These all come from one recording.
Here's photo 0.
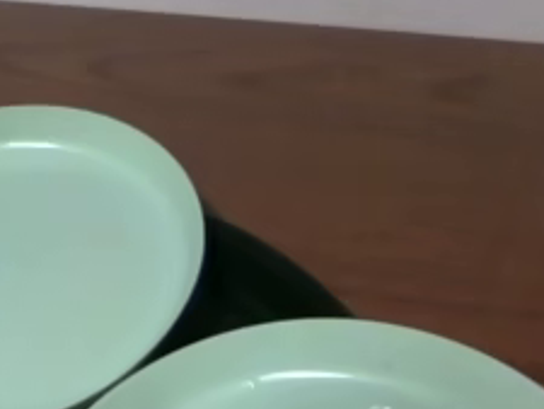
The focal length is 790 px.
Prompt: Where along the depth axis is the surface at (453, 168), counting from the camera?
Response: Looks like 0.463 meters.

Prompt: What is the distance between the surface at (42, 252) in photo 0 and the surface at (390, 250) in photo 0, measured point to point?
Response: That's roughly 0.168 meters.

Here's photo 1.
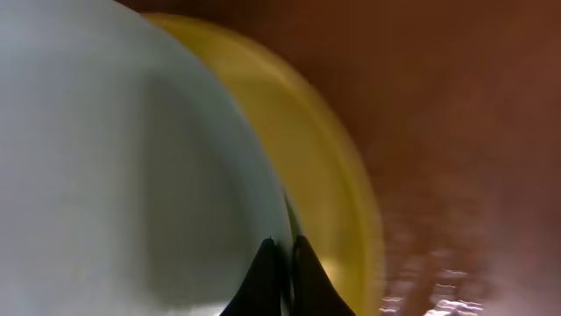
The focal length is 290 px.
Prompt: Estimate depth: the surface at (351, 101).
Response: About 0.119 meters from the camera.

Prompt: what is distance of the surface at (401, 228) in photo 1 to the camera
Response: I'd say 0.117 meters.

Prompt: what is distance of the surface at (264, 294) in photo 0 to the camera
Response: I'd say 0.354 meters.

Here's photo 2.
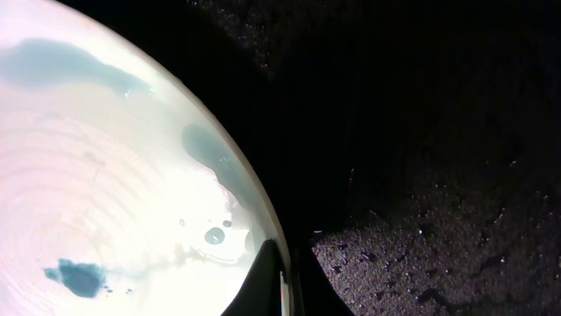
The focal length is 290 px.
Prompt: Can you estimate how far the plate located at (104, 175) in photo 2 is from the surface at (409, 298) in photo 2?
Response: ~0.118 meters

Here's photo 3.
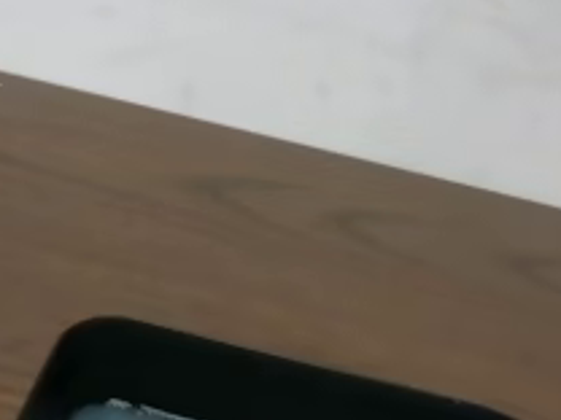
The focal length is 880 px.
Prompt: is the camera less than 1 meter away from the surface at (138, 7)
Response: Yes

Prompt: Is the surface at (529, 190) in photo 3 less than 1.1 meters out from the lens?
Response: Yes

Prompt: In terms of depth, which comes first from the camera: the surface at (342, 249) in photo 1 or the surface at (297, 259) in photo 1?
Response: That would be the surface at (297, 259) in photo 1.

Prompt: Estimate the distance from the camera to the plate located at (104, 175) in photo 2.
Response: 0.097 meters from the camera.

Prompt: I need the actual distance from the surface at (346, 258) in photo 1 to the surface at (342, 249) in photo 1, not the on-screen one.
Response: I'd say 0.004 meters.

